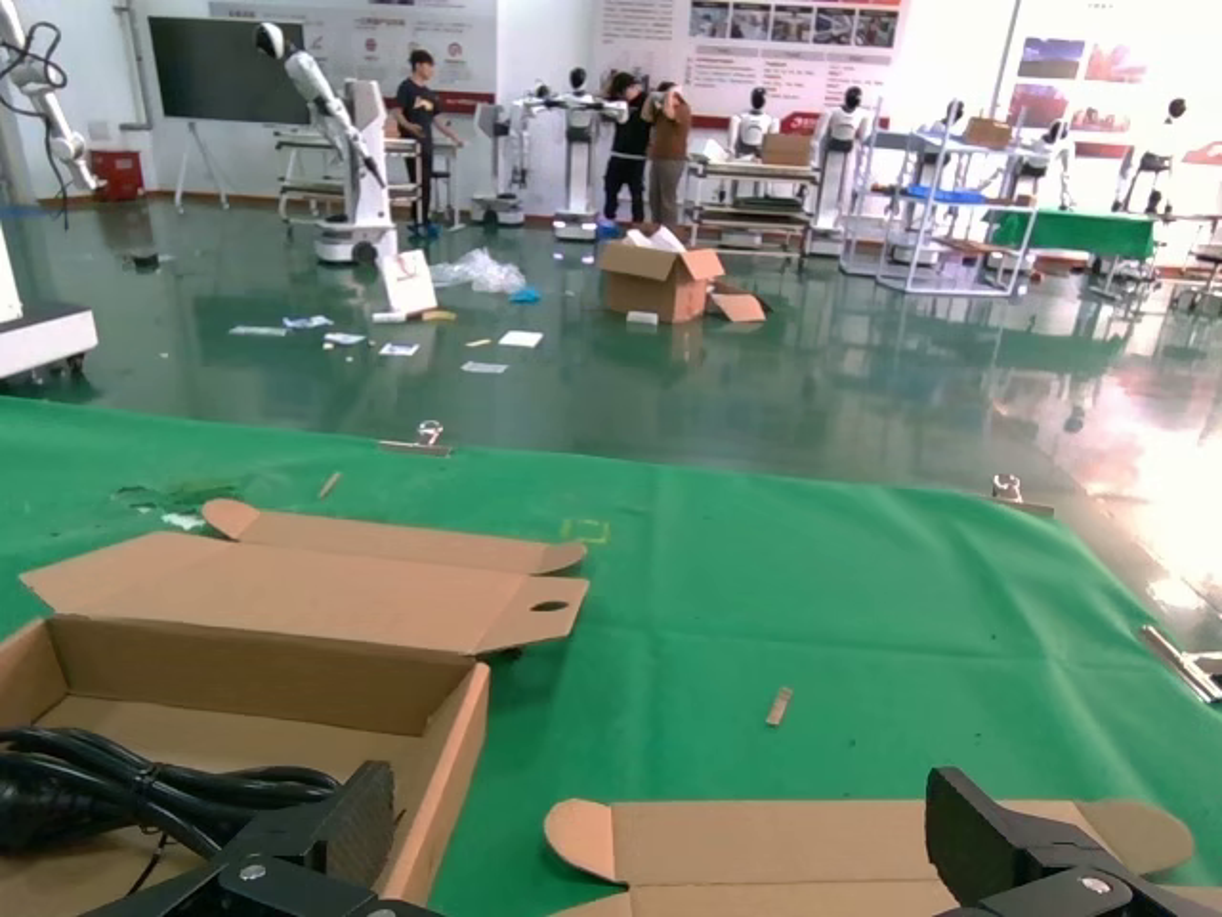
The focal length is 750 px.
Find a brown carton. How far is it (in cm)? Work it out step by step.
Location: (655, 281)
Edges: (604, 279), (707, 288)
Apparent size = √((707 − 604)² + (288 − 279)²) = 103 px
True size ≈ 59.6 cm
Distance = focal length × true size ÷ apparent size = 750 × 59.6 ÷ 103 = 434.0 cm
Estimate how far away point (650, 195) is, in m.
5.434
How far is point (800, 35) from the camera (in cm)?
545.9
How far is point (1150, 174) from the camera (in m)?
5.030
